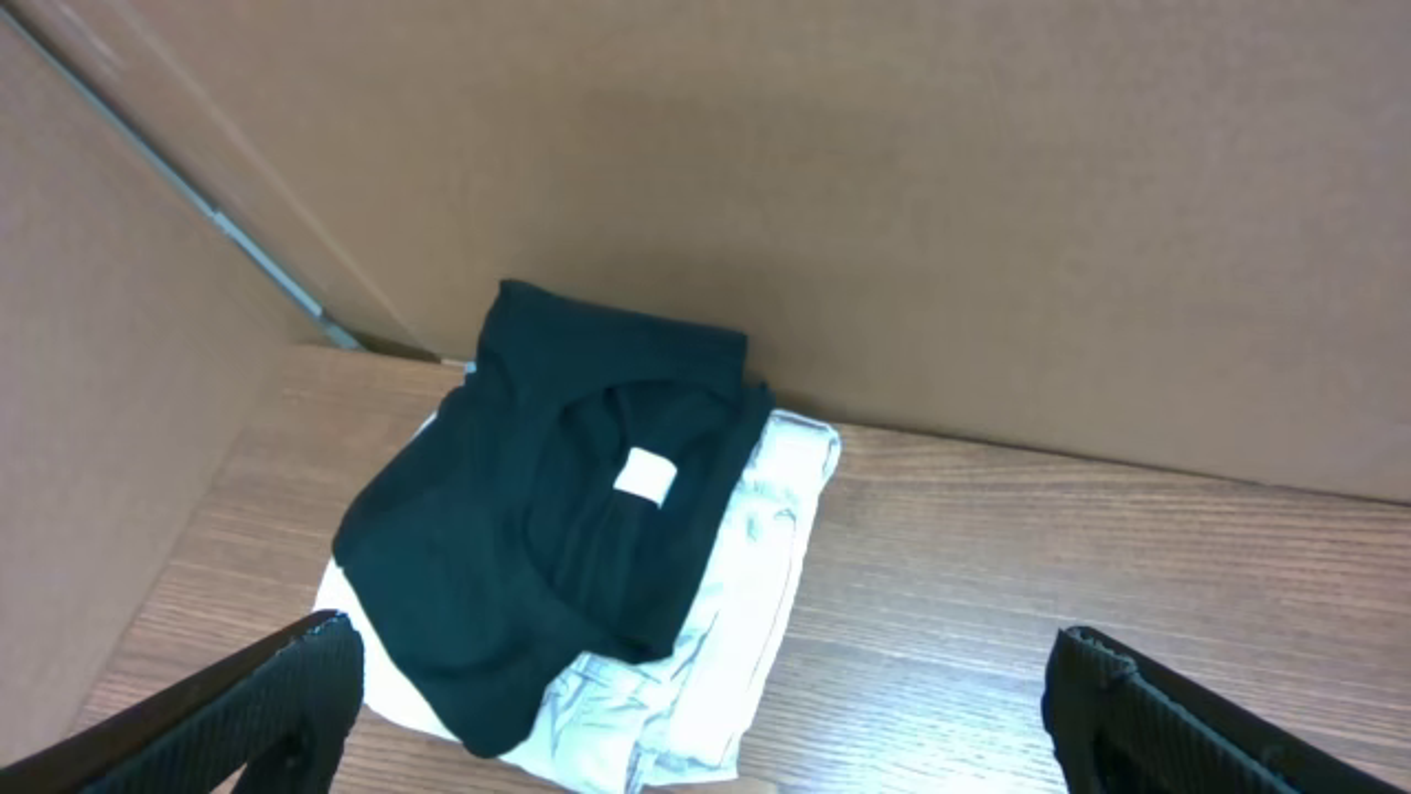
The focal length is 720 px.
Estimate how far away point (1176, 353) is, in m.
0.39
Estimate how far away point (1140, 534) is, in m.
0.50
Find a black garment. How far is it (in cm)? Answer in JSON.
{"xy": [516, 565], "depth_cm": 37.4}
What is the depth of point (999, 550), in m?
0.50
